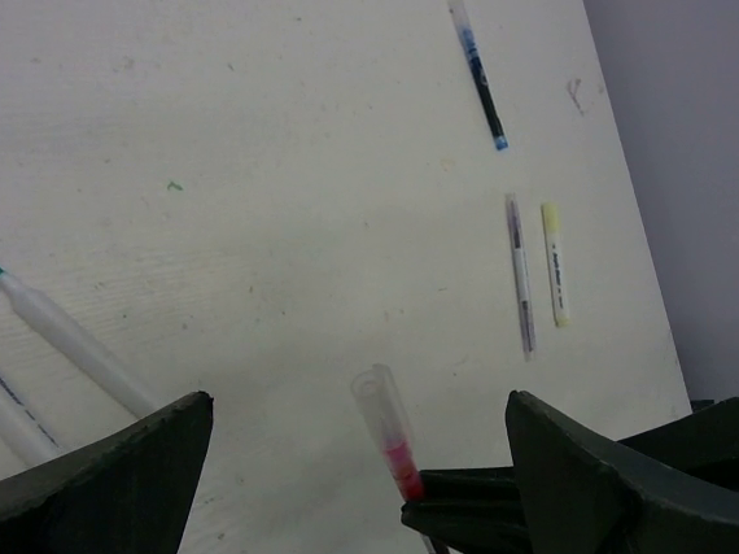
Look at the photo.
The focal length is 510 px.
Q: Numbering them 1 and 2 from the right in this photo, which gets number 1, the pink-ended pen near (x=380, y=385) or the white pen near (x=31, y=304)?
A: the pink-ended pen
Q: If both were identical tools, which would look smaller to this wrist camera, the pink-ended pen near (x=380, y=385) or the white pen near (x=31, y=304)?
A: the pink-ended pen
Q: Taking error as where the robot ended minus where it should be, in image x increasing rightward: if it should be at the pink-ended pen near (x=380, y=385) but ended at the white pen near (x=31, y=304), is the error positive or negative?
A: negative
